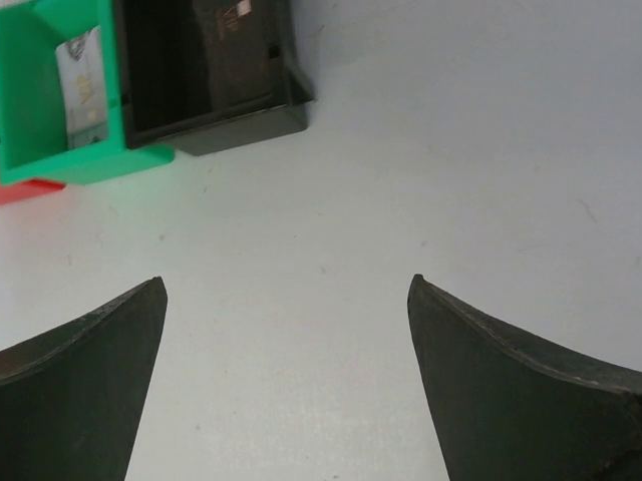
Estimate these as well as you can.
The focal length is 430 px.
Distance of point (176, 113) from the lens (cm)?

33.1 centimetres.

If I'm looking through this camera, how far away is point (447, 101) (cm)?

31.0 centimetres.

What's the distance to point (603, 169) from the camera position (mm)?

285 millimetres.

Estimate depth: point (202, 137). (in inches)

11.7 inches.

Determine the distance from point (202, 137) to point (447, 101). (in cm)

17.4 centimetres.

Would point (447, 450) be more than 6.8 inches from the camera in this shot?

Nope.

